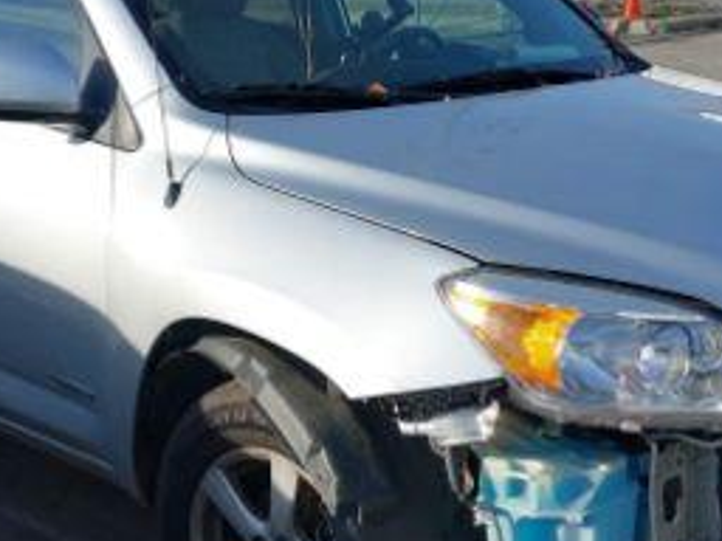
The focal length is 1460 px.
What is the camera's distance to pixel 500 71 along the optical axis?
4.01m

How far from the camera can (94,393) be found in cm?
363

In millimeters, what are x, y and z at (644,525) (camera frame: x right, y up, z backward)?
(544, -490, -2785)

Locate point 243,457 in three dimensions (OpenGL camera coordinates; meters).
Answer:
(-0.26, -0.42, -3.21)

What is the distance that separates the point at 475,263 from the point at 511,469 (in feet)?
1.34

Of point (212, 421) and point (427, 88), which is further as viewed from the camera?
point (427, 88)

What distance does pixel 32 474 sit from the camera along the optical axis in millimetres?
4941

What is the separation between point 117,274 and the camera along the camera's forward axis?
3460 millimetres

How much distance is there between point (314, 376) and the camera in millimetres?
3076

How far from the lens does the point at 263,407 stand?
3.04 m

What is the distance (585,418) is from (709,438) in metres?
0.27

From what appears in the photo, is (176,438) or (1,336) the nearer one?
(176,438)

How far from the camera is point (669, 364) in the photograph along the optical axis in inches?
108

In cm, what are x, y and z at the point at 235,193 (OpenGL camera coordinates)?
(-28, 17, -324)

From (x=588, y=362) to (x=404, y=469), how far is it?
450 mm

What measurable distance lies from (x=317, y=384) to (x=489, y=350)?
45 cm

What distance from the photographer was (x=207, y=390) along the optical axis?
335cm

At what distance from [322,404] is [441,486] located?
0.30m

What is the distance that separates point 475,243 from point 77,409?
1317mm

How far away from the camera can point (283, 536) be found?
3144mm

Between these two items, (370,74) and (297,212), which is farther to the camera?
(370,74)
